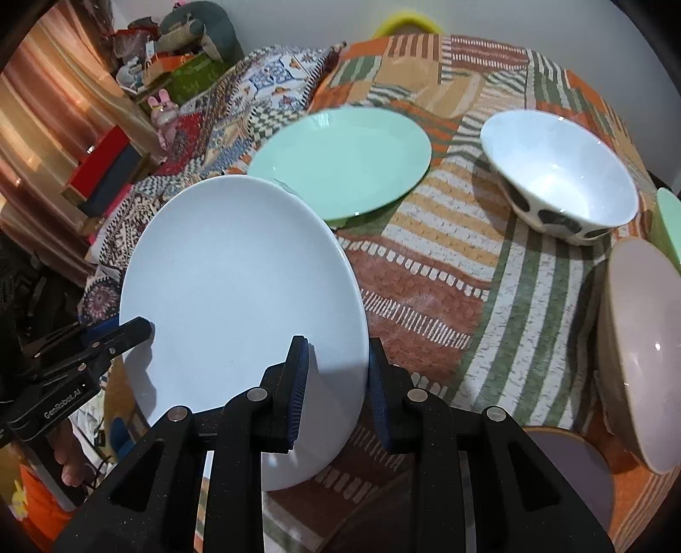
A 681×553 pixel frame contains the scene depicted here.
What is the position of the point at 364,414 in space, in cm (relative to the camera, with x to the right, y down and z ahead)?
(1.7, 7.3, 13.2)

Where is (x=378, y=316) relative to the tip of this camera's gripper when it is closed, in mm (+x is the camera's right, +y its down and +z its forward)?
(27, -16, 31)

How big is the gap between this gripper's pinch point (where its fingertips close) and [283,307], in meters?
0.037

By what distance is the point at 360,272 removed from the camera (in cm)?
17.9

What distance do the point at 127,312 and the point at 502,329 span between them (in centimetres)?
26.3

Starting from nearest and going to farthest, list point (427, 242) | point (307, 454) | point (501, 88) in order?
point (307, 454), point (427, 242), point (501, 88)

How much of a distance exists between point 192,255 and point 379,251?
0.129 metres

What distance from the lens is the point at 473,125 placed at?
229mm

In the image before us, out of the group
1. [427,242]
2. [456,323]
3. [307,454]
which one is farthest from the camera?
[427,242]

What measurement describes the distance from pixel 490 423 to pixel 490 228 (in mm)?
152

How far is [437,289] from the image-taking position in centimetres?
15.7

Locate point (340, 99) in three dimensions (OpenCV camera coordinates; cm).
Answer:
(1.1, -30.9, 36.7)

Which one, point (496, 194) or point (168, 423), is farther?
point (496, 194)

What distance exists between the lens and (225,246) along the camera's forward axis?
0.150 m

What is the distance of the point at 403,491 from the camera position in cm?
9.0

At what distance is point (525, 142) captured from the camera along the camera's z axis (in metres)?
0.164

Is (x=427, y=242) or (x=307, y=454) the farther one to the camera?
(x=427, y=242)

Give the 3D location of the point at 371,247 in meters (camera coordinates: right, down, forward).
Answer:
(0.027, -0.025, 0.185)

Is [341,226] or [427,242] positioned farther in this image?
[341,226]

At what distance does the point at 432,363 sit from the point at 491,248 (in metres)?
0.092

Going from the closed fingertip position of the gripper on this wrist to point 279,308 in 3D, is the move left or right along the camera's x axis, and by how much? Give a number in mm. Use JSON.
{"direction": "left", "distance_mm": 29}

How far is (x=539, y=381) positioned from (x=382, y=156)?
227 millimetres

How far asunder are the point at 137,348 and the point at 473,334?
23.3cm

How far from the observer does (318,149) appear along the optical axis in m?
0.263

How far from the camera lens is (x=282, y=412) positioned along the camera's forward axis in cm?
7.2

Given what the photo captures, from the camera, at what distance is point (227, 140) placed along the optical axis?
1.595ft

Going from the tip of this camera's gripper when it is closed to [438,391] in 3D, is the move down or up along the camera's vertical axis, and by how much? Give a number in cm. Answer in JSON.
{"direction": "down", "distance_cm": 2.2}
